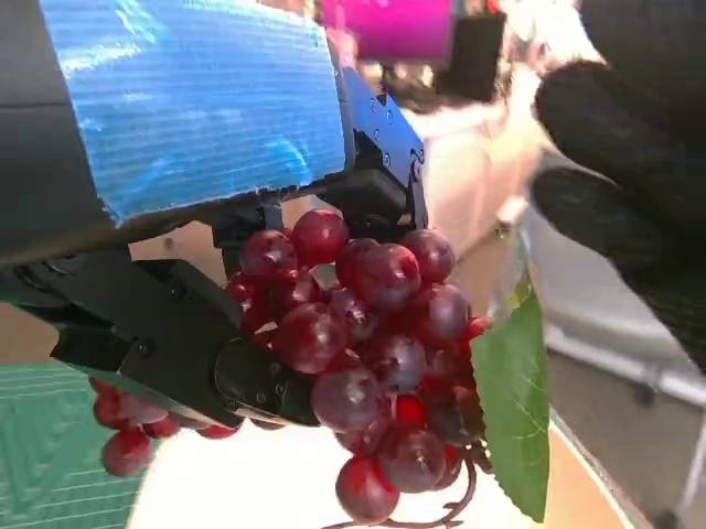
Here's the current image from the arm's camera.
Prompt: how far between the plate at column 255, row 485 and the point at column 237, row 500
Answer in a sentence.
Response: The plate at column 255, row 485 and the point at column 237, row 500 sit about 14 millimetres from each other.

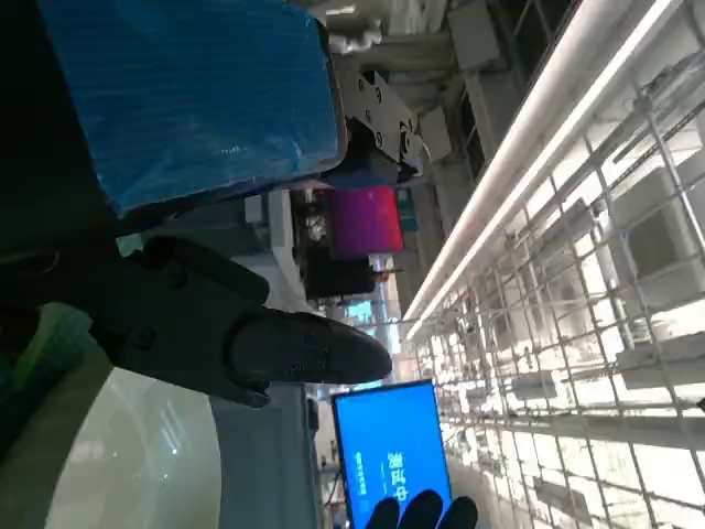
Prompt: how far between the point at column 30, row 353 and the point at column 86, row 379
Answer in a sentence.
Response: The point at column 30, row 353 and the point at column 86, row 379 sit about 35 millimetres from each other.

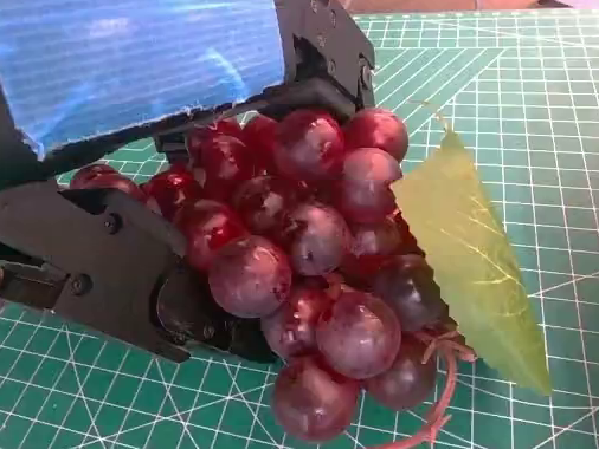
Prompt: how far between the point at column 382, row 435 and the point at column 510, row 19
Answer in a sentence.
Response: The point at column 382, row 435 and the point at column 510, row 19 sit about 235 millimetres from each other.

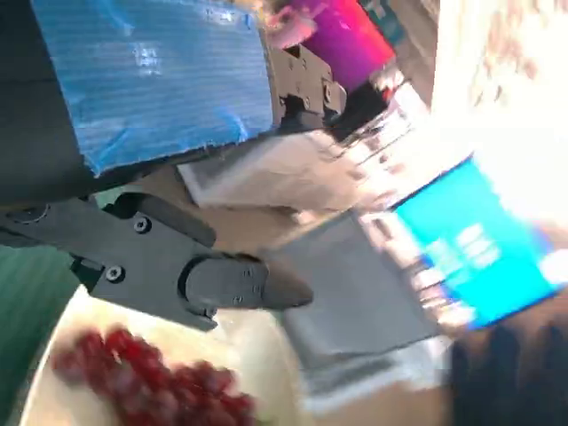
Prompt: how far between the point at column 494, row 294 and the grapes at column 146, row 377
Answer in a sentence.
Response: The point at column 494, row 294 and the grapes at column 146, row 377 sit about 1221 millimetres from each other.

